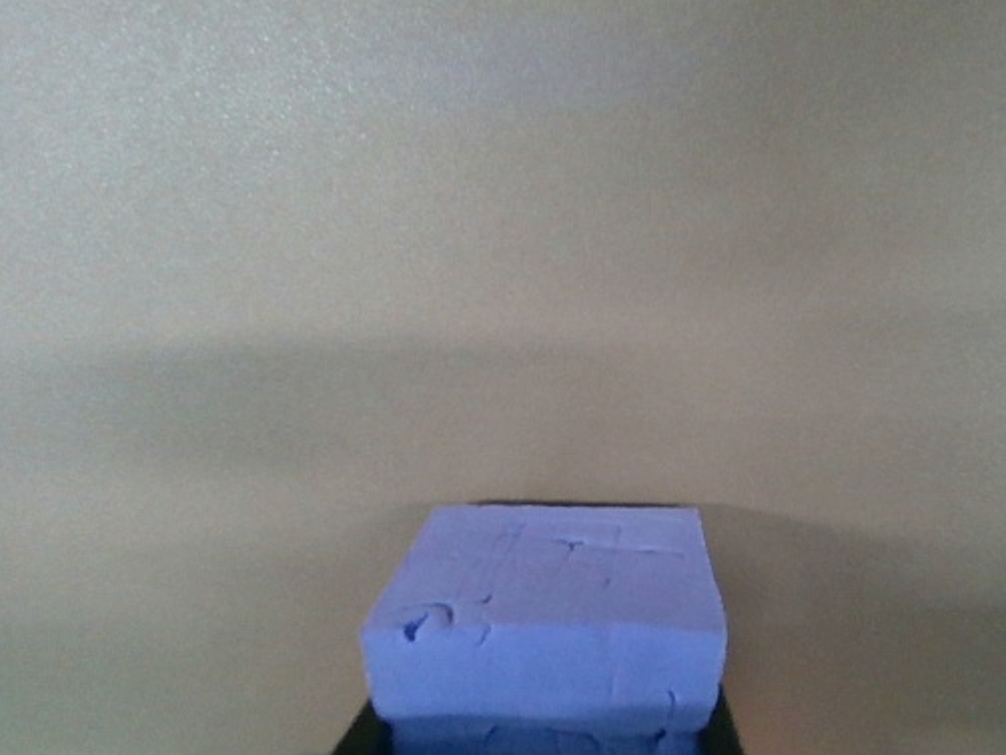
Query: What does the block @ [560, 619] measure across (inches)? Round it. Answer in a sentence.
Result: It measures about 2 inches.
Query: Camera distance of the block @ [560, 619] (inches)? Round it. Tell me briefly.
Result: Depth: 5 inches.
